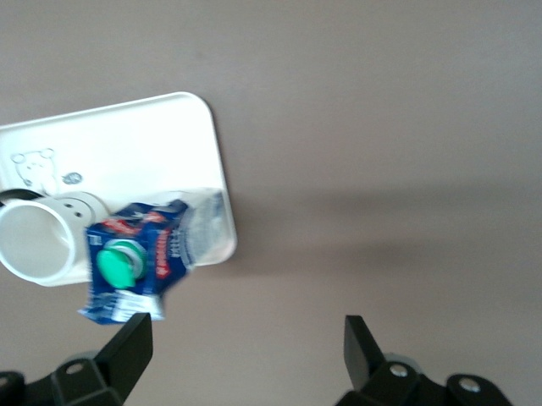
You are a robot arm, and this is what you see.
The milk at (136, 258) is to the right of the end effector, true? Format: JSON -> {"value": false}
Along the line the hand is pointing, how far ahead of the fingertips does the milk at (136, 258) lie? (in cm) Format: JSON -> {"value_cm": 8.1}
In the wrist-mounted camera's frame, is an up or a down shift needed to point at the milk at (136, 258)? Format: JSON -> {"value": "up"}
